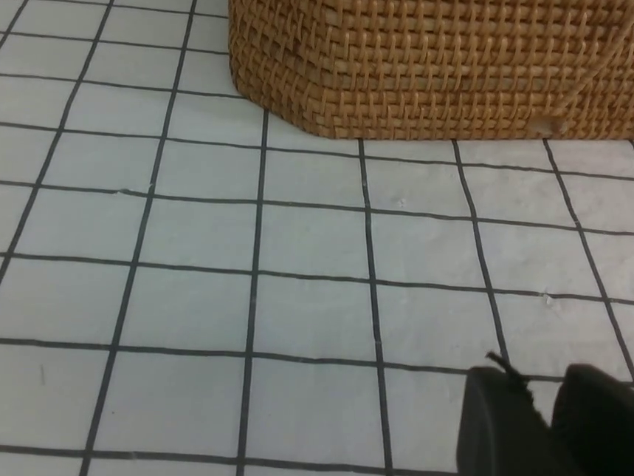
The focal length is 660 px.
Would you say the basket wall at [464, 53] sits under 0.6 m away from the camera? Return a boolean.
true
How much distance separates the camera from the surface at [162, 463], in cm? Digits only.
21.3
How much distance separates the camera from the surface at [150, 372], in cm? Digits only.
23.5
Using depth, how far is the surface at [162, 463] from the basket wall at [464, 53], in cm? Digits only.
21.9
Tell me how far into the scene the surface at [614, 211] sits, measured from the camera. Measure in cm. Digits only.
33.0
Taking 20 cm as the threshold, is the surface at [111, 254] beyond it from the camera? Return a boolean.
true
